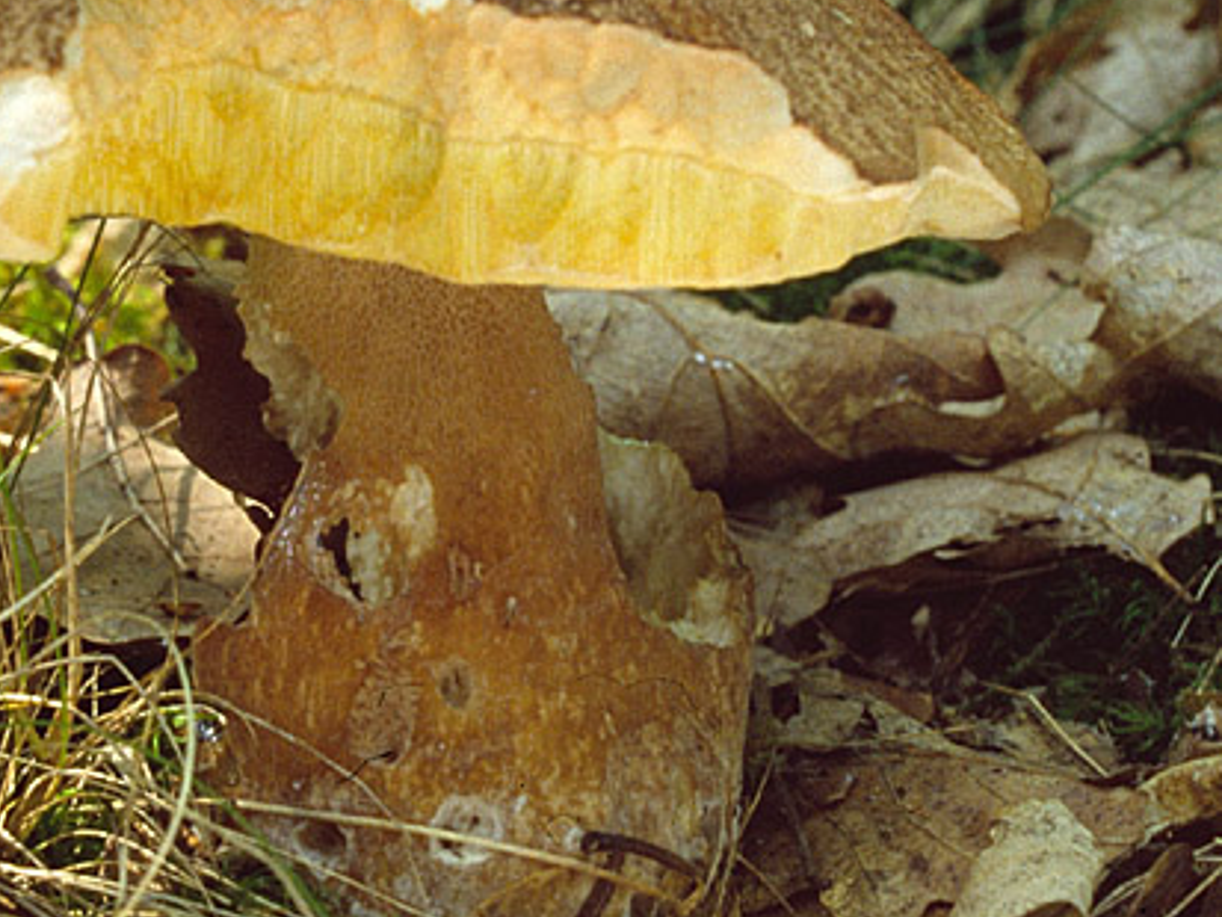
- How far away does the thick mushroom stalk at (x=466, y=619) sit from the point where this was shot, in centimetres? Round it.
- ~30 cm
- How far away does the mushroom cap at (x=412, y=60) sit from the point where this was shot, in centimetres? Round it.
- ~25 cm
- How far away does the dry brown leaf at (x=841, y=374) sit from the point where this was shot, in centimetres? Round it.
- ~39 cm
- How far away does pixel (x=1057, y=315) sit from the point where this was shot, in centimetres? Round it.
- ~42 cm
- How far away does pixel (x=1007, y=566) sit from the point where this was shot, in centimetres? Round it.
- ~36 cm
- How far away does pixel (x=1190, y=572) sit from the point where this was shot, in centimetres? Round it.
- ~36 cm
